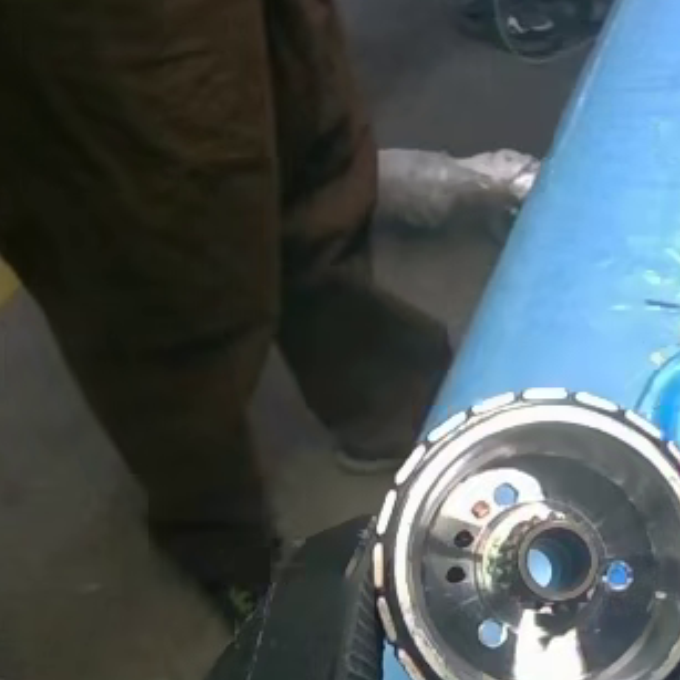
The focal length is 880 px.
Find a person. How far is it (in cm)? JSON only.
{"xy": [160, 198], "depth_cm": 58.4}
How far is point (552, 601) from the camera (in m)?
0.087
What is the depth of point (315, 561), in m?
0.088
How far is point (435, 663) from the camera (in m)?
0.088
